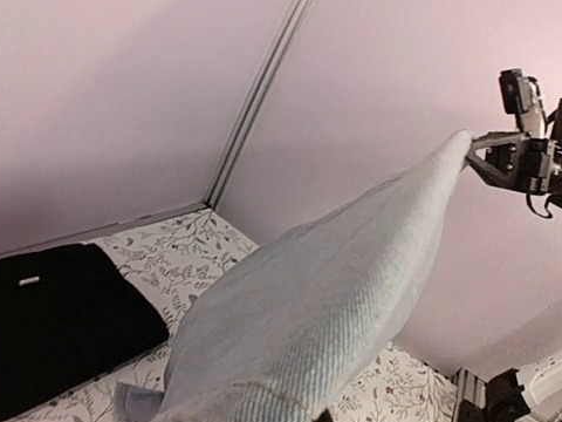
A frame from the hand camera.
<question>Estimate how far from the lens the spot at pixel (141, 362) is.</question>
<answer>Approx. 19.4 in.</answer>
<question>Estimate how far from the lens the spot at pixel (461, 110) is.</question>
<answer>Approx. 28.1 in.</answer>
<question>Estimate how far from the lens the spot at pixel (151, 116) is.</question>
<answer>Approx. 25.9 in.</answer>
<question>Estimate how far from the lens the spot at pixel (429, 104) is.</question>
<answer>Approx. 29.1 in.</answer>
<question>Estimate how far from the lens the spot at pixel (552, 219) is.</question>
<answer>Approx. 26.3 in.</answer>
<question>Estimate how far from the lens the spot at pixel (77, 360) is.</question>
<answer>Approx. 16.9 in.</answer>
